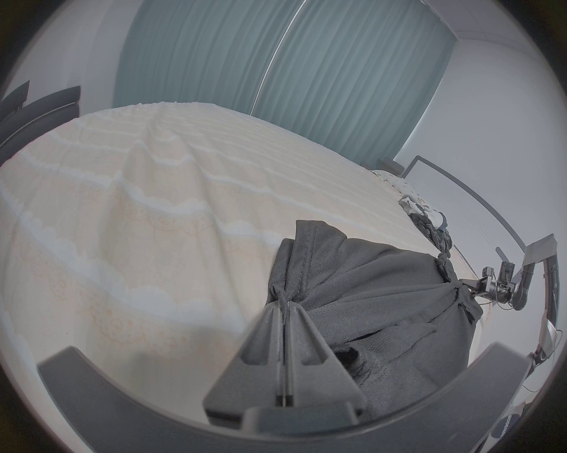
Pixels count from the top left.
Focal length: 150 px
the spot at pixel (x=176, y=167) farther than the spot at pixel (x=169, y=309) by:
8.8 cm
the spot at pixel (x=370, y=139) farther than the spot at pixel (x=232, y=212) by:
124.4 cm
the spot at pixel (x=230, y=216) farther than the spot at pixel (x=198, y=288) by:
5.7 cm
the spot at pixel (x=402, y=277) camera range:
16.0 cm
